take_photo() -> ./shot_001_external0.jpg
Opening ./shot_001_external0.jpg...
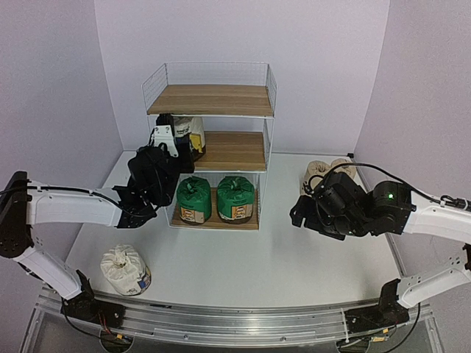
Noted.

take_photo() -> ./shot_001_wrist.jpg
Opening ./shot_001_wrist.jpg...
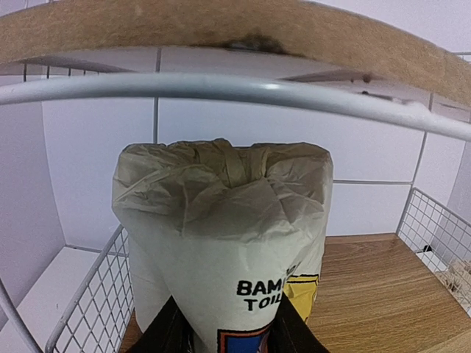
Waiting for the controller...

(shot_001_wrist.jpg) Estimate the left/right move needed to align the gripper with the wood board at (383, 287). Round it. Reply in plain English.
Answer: Best guess: 14 cm right.
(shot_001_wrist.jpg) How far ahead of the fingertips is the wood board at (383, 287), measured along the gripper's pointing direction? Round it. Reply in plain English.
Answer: About 6 cm along the axis.
